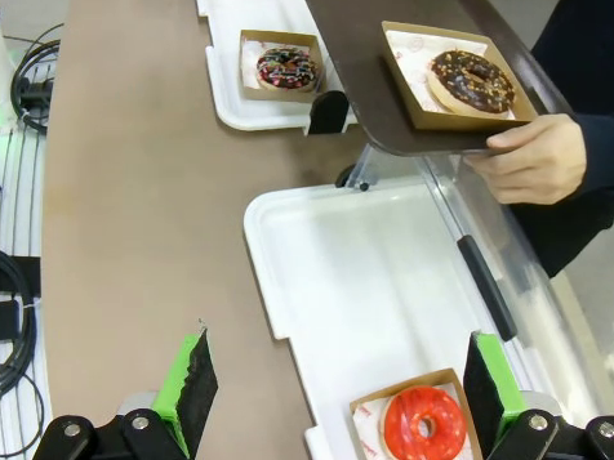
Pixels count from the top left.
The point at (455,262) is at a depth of 601 millimeters.
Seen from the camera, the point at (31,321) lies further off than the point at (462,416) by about 116 millimeters.
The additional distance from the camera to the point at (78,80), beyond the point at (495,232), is 242 millimeters.
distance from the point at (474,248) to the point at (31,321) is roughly 581 millimeters
